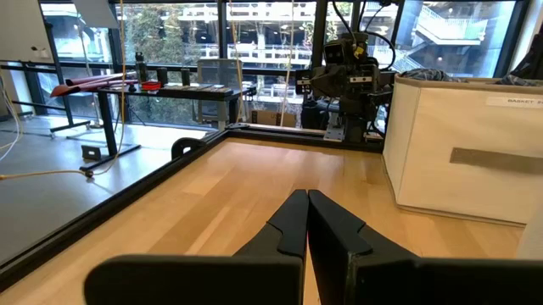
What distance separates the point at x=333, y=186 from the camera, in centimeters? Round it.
55 centimeters
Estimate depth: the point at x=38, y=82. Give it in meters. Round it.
4.05 meters
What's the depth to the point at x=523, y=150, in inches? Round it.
15 inches
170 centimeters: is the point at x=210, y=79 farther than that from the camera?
yes
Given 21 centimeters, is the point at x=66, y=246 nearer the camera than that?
no
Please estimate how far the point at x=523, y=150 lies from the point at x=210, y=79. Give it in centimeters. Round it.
286 centimeters
